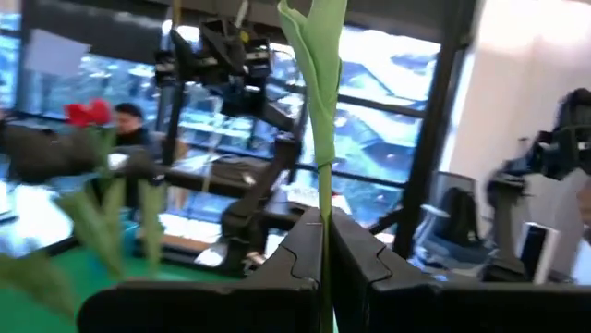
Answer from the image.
Point 404,104 farther than the green stem located at 324,185 by?
A) 4.6 metres B) 3.1 metres
Answer:
B)
Point 358,130 farther than point 440,227 by?
A) 1.6 metres B) 0.8 metres C) 5.9 metres D) 3.0 metres
Answer:
B)
Point 364,181 farther than point 464,199 by?
A) 0.9 metres B) 0.6 metres
Answer:
A)
What depth would a depth sensor at the camera report for point 511,35?
A) 0.6 metres B) 0.9 metres C) 2.8 metres D) 1.6 metres
Answer:
C)
Would you say point 521,28 sits under 1.6 metres away from the camera?
A) No B) Yes
Answer:
A)
If you measured straight from the green stem located at 324,185 to point 358,130 with a ruler, what would you get?
A) 1.1 metres B) 5.8 metres C) 3.3 metres D) 1.9 metres
Answer:
C)
What is the direct line distance between point 440,227 and point 464,199?
A) 0.2 metres B) 0.3 metres
Answer:
B)
Give an estimate of the distance between point 511,35 and point 364,181.
A) 2.0 metres B) 1.0 metres C) 0.3 metres D) 0.5 metres
Answer:
A)
